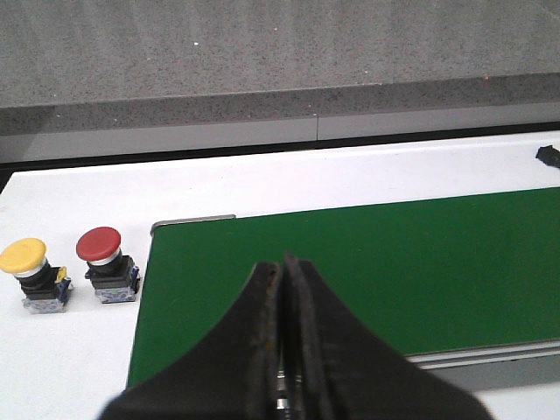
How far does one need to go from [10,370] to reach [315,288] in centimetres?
39.1

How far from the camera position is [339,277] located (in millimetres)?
350

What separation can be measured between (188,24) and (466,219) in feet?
1.71

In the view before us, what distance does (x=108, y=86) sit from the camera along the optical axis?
550 mm

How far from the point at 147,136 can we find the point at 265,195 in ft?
0.59

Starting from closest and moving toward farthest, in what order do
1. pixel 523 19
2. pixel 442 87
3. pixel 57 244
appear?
1. pixel 57 244
2. pixel 442 87
3. pixel 523 19

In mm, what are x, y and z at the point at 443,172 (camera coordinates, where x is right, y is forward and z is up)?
(205, 544, 22)

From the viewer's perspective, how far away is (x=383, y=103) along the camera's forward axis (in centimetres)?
55.1

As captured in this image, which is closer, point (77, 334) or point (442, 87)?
point (77, 334)

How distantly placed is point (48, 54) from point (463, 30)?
0.60m

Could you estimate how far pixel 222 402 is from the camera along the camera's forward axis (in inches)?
2.21

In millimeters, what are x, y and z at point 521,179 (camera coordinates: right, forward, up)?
(291, 524, 13)

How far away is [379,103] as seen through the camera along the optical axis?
55.1cm

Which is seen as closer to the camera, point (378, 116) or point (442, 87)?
point (442, 87)

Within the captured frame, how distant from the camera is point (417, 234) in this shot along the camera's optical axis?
38.1cm

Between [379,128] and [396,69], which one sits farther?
[379,128]

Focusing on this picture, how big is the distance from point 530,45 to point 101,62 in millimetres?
589

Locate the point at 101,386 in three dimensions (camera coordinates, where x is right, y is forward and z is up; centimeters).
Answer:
(-15.0, 36.4, -16.4)

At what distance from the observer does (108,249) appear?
1.246 ft

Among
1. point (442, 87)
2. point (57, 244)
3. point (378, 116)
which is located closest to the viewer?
point (57, 244)

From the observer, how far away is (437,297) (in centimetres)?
33.2

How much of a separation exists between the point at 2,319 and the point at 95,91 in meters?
0.28

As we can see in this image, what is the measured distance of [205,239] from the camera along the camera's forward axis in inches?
15.29
